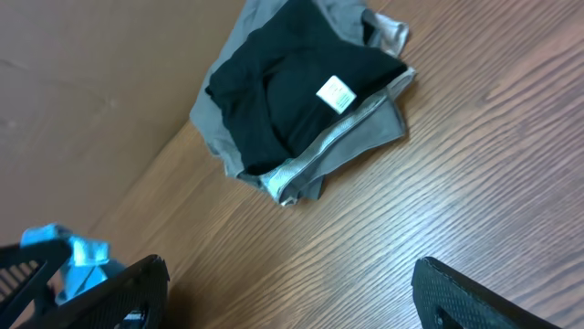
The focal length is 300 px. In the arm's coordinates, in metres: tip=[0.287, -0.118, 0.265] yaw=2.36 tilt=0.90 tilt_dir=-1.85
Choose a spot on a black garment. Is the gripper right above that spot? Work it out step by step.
Black garment: at (293, 54)
Going straight down, the gripper lands at: (422, 268)
Error right in the image: about -0.106 m
Error up in the image: about 0.256 m
Image right, in the arm's axes = (cos(yaw), sin(yaw)) = (cos(2.36), sin(2.36)) = (-0.710, 0.704)
Image up, in the arm's axes = (-sin(yaw), cos(yaw)) = (-0.704, -0.710)
Move = error right * image right + error up * image up = -0.106 * (-0.710, 0.704) + 0.256 * (-0.704, -0.710) = (-0.105, -0.256) m
New position = tip + move = (0.287, -0.118) + (-0.105, -0.256) = (0.182, -0.374) m
Length of the move = sqrt((-0.105)^2 + (-0.256)^2) = 0.277 m
Lined up (within 0.02 m)? 0.277 >= 0.02, so no
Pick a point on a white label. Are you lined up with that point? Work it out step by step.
White label: at (338, 95)
Going straight down, the gripper lands at: (422, 268)
Error right in the image: about -0.049 m
Error up in the image: about 0.177 m
Image right, in the arm's axes = (cos(yaw), sin(yaw)) = (cos(2.36), sin(2.36)) = (-0.710, 0.704)
Image up, in the arm's axes = (-sin(yaw), cos(yaw)) = (-0.704, -0.710)
Move = error right * image right + error up * image up = -0.049 * (-0.710, 0.704) + 0.177 * (-0.704, -0.710) = (-0.090, -0.160) m
New position = tip + move = (0.287, -0.118) + (-0.090, -0.160) = (0.197, -0.278) m
Length of the move = sqrt((-0.090)^2 + (-0.160)^2) = 0.184 m
Lined up (within 0.02 m)? 0.184 >= 0.02, so no
